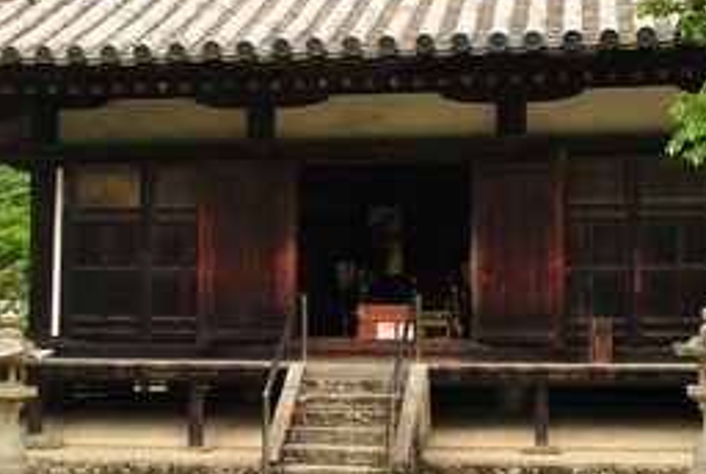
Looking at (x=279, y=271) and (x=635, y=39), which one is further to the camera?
(x=279, y=271)

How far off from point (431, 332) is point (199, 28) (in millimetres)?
5657

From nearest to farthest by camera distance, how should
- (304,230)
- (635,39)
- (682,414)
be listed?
(635,39) → (682,414) → (304,230)

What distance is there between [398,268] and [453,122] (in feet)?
25.4

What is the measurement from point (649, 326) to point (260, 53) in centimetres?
498

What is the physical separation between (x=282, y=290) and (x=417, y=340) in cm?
164

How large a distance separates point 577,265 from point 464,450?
2463mm

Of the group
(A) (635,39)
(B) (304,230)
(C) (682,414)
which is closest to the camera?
(A) (635,39)

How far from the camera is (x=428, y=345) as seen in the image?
1329 cm

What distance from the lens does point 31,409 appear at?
12788mm

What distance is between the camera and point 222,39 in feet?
39.9

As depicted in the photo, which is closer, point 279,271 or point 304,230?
point 279,271

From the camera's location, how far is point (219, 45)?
11.7m

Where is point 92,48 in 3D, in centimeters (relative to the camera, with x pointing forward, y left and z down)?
(1207, 267, -194)

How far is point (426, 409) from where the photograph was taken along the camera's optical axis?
11683 mm

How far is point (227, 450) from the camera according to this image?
467 inches

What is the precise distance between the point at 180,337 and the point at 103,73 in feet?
10.1

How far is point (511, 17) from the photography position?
1204 cm

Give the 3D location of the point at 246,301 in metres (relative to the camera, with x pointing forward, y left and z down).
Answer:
(13.23, 1.18, 0.72)

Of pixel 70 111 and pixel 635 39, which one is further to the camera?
pixel 70 111

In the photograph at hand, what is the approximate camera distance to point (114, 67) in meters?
12.2

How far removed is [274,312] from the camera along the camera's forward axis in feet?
43.2

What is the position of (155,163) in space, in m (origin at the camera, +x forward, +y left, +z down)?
(13.57, 2.26, -0.84)
